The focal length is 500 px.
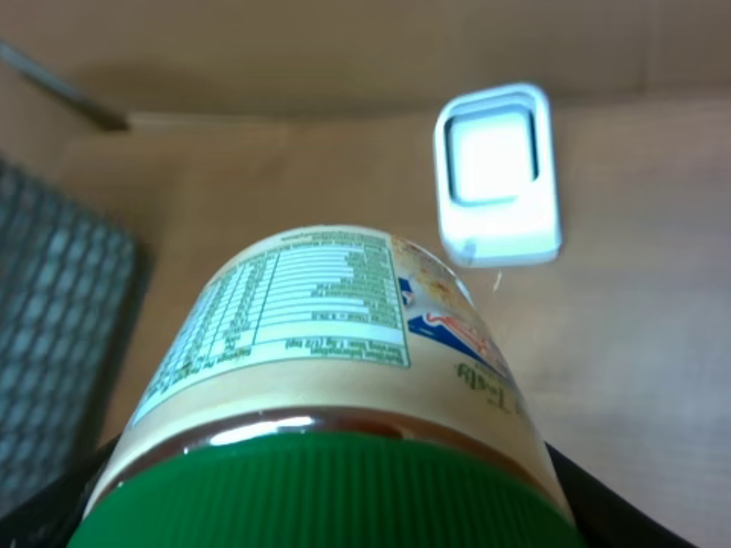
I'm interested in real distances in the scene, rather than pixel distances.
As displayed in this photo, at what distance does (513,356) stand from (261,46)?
0.396m

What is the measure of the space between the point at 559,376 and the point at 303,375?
0.378 meters

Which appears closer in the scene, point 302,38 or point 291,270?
point 291,270

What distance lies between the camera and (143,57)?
0.593 meters

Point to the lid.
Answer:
(309, 495)

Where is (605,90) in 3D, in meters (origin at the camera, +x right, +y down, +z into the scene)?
(0.210, -0.162, 0.445)

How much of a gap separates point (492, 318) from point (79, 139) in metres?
0.788

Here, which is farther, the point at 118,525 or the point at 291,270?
the point at 291,270

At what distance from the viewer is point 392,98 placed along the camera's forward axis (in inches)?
20.97

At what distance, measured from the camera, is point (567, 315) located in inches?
16.18

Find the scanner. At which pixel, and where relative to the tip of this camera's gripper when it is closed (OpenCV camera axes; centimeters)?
[498,172], offset (11.0, -11.4, 30.1)

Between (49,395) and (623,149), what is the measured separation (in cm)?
61.5

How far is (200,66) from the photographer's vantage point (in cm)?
57.7

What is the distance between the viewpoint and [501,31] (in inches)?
15.99

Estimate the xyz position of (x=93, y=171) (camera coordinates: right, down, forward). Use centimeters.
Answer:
(-45.0, -17.0, 78.7)

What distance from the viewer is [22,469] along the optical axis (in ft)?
1.622

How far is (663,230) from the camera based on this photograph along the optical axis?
40.1 cm

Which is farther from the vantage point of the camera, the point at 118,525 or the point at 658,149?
the point at 658,149

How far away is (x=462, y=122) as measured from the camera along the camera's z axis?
409mm
